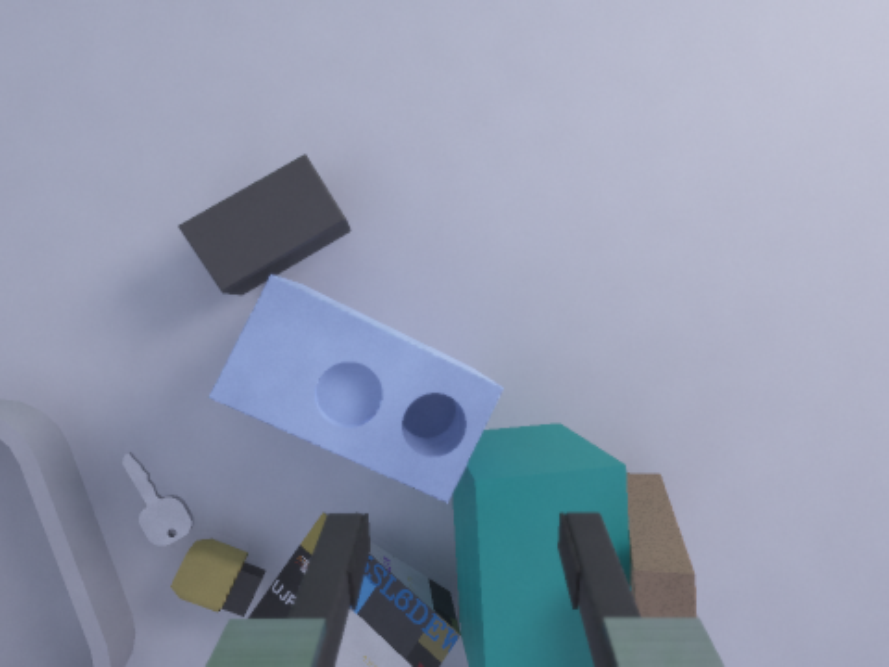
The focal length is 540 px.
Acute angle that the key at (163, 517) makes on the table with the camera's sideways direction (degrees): 63
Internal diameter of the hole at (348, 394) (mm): 24
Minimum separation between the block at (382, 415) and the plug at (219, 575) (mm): 78
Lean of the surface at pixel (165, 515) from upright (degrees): 90
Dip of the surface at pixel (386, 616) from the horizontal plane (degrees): 26
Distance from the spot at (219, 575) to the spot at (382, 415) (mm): 121
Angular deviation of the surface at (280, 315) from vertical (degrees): 90
